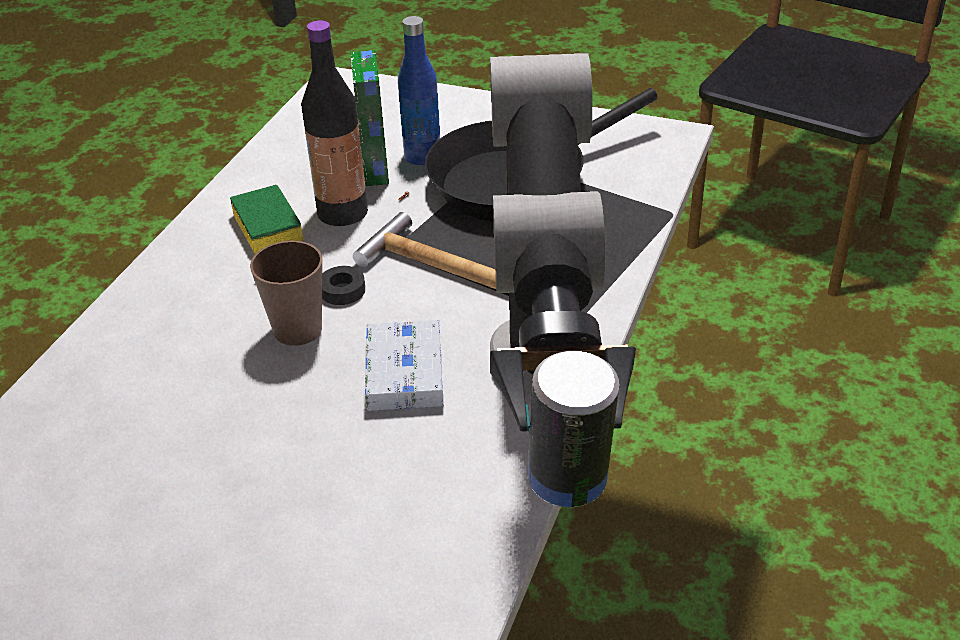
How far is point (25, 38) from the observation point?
13.447ft

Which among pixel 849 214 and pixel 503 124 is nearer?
pixel 503 124

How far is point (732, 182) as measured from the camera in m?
3.268

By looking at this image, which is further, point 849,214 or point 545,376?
point 849,214

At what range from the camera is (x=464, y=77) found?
378.1 centimetres

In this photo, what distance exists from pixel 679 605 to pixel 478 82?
206.5 cm

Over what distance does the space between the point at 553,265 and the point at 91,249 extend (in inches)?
93.47

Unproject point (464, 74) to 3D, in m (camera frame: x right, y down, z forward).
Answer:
(-0.050, -0.797, 3.797)

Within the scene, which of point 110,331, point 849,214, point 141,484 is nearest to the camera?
point 141,484

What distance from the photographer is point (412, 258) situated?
1.647 meters

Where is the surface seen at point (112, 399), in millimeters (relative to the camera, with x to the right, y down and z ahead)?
(-458, 99, 1457)

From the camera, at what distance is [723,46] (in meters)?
3.887

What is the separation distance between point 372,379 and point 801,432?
138.0 centimetres

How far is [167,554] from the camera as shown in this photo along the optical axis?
1266mm

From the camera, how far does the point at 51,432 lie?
1415 mm

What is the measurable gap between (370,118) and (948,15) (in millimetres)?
2977

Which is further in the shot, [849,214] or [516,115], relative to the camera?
[849,214]

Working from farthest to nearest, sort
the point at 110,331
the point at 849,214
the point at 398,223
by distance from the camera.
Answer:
the point at 849,214
the point at 398,223
the point at 110,331

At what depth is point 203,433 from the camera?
1.406 m

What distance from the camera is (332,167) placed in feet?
5.450

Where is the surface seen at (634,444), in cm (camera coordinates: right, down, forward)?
(33.2, 26.7, 251.1)

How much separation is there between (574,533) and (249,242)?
986mm

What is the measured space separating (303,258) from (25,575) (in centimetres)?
51.2
